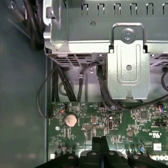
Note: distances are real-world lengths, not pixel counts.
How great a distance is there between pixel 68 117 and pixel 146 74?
0.142 m

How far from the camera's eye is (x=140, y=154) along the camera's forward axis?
0.340ft

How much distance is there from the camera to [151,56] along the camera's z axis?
6.70 inches

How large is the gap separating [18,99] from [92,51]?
0.323 ft

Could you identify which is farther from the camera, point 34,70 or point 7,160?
point 34,70

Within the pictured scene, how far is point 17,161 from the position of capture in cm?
15.0

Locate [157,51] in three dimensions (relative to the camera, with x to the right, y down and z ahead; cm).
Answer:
(8.5, -3.8, 15.5)

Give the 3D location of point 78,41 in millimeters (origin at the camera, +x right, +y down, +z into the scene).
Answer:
(-6, -49, 161)

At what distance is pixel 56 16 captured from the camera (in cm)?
11.2

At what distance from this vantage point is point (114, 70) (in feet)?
0.511

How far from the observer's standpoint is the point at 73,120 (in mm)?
231

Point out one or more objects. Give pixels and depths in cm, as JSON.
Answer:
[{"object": "motherboard", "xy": [120, 126], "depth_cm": 23.1}]

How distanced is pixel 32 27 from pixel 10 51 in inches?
1.34

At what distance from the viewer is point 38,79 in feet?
0.679

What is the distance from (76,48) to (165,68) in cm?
17.9

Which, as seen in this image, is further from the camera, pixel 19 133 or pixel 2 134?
pixel 19 133

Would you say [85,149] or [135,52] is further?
[85,149]

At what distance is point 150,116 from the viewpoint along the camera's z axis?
22.8 cm
